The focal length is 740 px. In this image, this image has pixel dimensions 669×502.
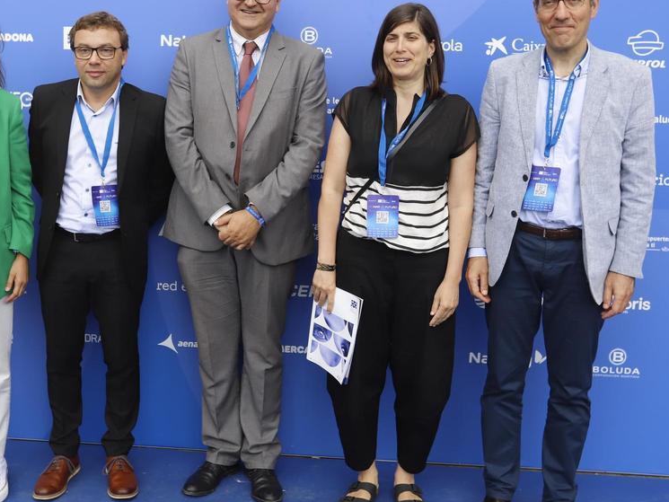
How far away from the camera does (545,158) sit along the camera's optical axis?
2.41 metres

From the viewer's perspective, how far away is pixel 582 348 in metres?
2.51

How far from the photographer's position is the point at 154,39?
9.47 feet

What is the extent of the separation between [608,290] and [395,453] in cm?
120

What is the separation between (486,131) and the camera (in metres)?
2.51

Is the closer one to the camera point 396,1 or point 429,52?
point 429,52

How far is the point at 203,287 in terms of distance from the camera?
2737 mm

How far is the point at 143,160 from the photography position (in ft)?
8.62

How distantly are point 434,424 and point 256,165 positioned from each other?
43.4 inches

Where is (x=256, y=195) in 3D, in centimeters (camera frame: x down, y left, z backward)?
(-20, 28, -257)

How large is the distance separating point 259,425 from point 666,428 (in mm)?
1654

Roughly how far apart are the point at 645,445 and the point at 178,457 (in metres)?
1.92

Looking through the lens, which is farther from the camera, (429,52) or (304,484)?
(304,484)

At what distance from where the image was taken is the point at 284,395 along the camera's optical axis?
3143 millimetres

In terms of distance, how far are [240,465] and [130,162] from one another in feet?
4.27

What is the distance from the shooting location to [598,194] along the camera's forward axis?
2376 mm

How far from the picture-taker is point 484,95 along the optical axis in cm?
254

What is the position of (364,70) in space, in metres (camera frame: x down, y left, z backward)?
(-0.71, -0.12, -2.91)

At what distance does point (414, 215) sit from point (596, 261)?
0.58 metres

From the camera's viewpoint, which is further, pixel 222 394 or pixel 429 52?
pixel 222 394

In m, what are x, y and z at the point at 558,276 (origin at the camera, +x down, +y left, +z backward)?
(0.08, -0.72, -2.46)
